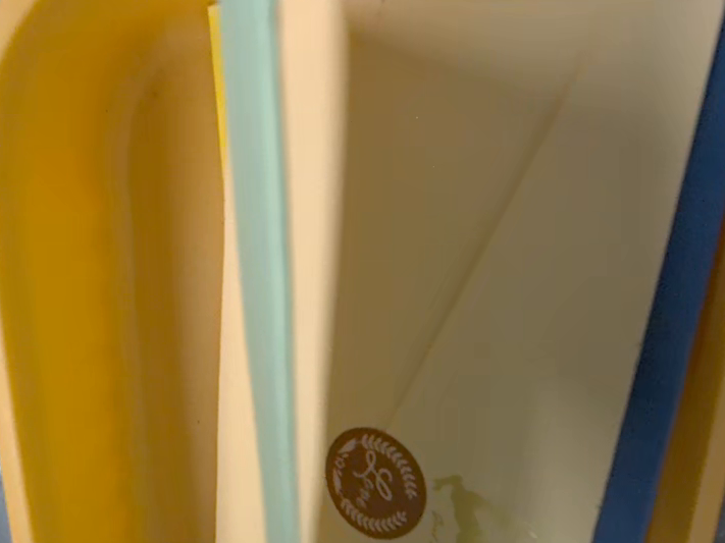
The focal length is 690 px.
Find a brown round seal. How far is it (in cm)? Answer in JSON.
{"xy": [374, 485], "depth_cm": 17.4}
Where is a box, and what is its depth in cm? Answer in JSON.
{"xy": [28, 286], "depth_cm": 15.7}
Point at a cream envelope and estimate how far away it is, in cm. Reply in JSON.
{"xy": [494, 263], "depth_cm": 14.4}
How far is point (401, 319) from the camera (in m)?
0.16
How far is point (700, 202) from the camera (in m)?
0.13
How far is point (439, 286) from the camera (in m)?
0.15
